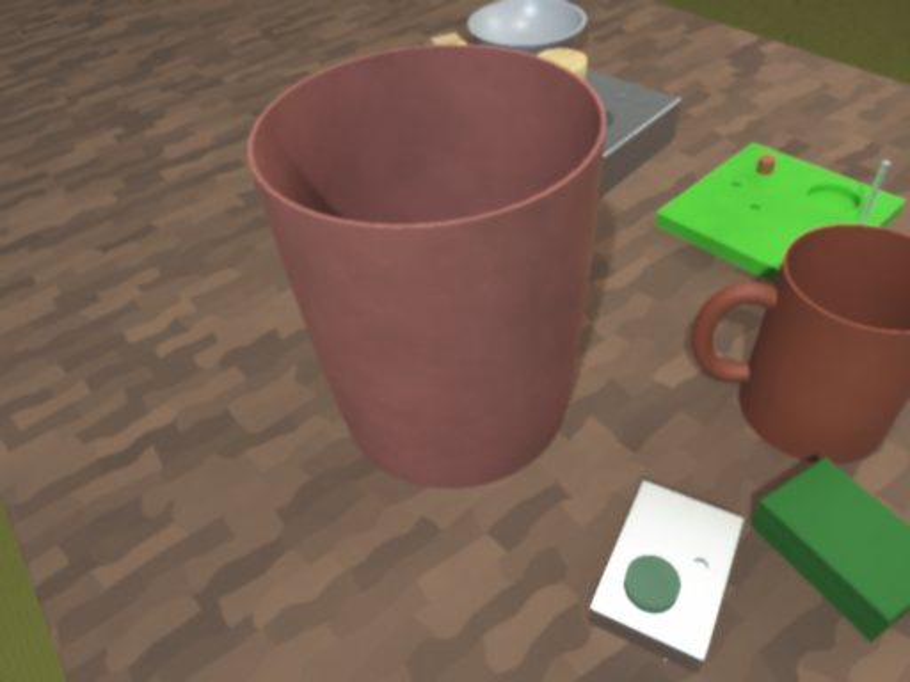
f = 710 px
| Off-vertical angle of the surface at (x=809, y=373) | 0° |
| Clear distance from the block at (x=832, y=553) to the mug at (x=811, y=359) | 12mm |
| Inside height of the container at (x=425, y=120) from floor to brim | 156mm |
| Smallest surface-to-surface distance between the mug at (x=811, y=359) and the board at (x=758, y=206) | 48mm |
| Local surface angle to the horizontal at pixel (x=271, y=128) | 89° |
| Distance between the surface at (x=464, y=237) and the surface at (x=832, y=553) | 198mm |
